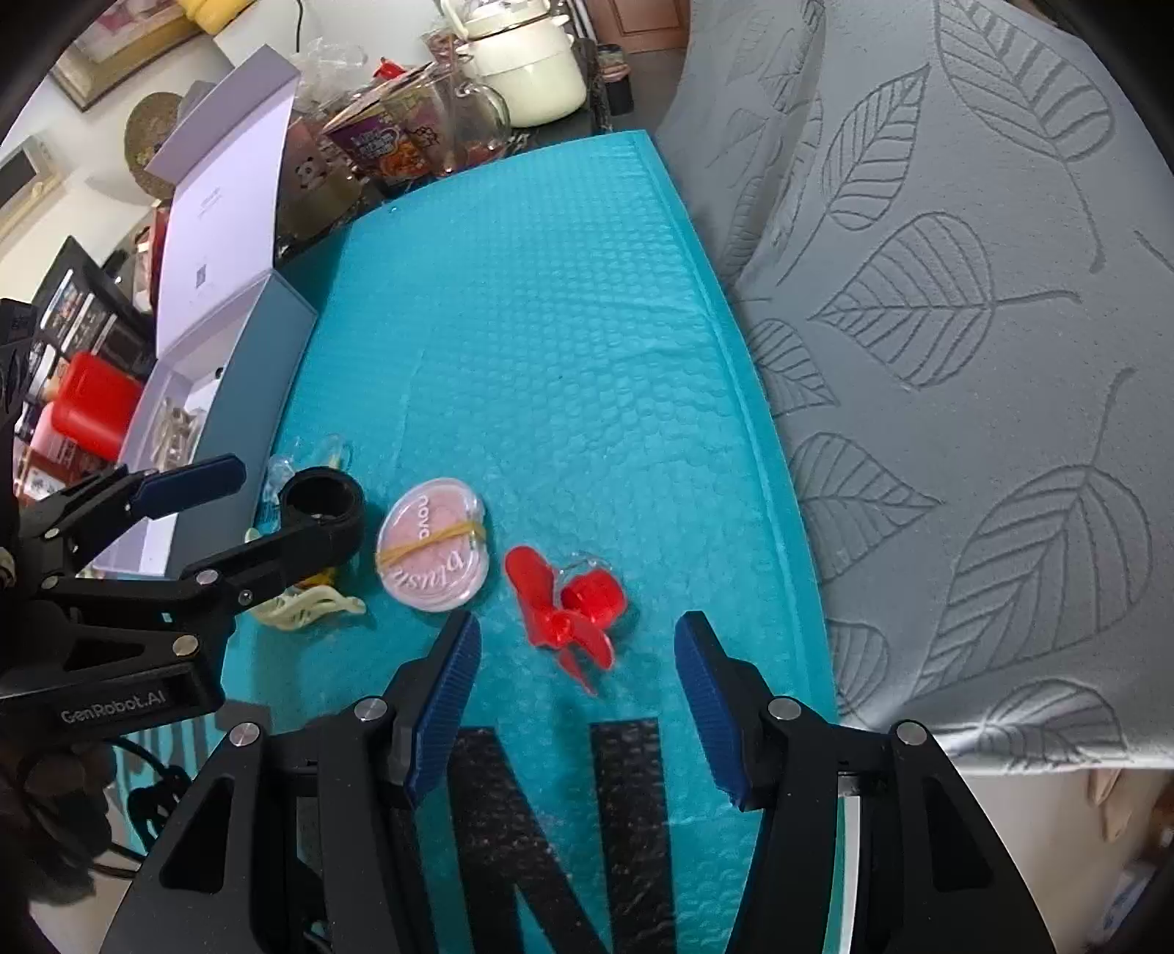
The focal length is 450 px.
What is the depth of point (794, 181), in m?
0.23
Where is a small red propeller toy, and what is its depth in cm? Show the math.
Pixel: (593, 601)
Endpoints: (507, 553), (611, 643)
Size in the image = √((611 − 507)² + (643 − 553)²) = 138 px
Actual size ≈ 4.2 cm
Depth = focal length × actual size ÷ size in the image = 450 × 4.2 ÷ 138 = 13.7 cm
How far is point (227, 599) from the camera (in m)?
0.09
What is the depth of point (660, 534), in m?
0.16
